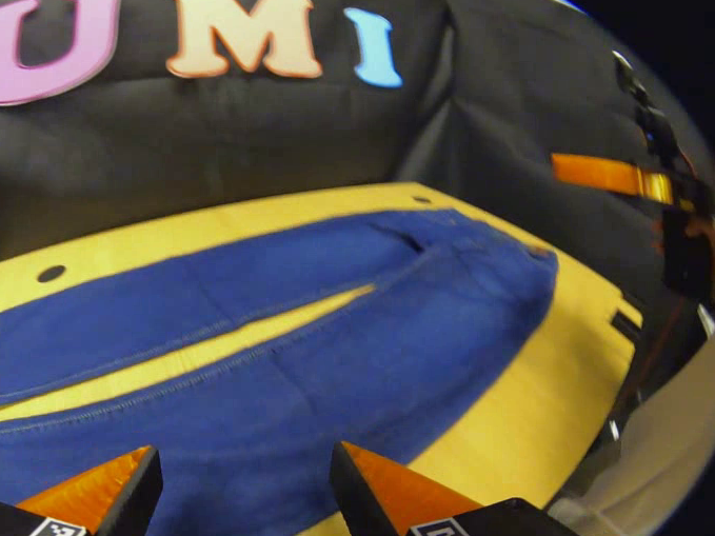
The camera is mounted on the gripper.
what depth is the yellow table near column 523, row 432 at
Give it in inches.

9.5

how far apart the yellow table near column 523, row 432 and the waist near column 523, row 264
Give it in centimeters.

34.8

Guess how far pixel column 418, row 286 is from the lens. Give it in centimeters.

42.4

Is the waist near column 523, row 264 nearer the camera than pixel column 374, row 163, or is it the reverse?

waist near column 523, row 264

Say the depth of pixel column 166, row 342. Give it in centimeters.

27.4

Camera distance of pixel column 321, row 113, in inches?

26.2

